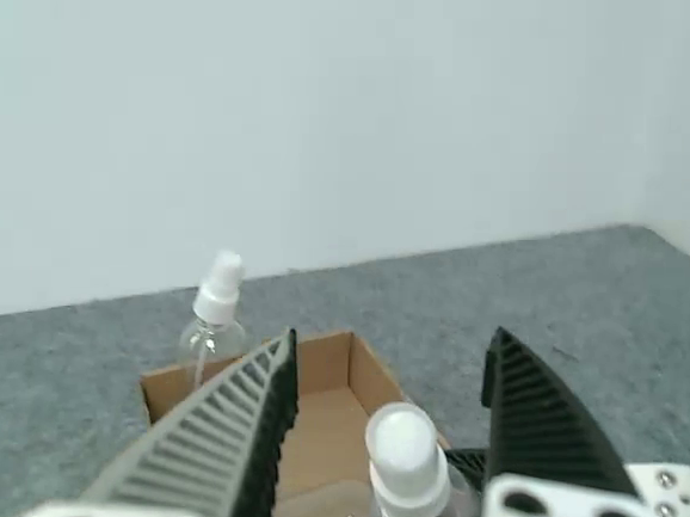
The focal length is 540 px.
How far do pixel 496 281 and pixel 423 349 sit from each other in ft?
0.576

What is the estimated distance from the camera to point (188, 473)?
8.3cm

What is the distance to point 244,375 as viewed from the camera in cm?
10.8

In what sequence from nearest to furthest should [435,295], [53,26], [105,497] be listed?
[105,497]
[53,26]
[435,295]

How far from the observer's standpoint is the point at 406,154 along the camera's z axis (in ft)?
2.141

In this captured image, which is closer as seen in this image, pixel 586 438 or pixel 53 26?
pixel 586 438

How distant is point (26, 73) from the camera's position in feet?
1.508

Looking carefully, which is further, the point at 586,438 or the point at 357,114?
the point at 357,114

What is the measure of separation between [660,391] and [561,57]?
1.310 ft

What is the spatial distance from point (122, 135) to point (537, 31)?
473 mm

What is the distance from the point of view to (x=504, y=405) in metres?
0.100

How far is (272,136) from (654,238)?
0.591 metres

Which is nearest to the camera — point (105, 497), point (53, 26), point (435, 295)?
point (105, 497)

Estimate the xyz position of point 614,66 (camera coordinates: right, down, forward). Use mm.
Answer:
(346, -247, 686)

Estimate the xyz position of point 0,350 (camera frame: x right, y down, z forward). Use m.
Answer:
(-0.320, 0.085, 0.508)

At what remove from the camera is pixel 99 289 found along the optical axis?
1.925ft

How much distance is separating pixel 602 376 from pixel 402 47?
0.401m

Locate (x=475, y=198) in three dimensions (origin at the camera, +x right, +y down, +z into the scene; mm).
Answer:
(177, -81, 723)

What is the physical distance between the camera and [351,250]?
691mm

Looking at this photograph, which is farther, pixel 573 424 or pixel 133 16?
pixel 133 16

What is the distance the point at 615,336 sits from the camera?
0.603 metres

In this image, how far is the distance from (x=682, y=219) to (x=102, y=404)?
0.785 m

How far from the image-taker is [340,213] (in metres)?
0.660
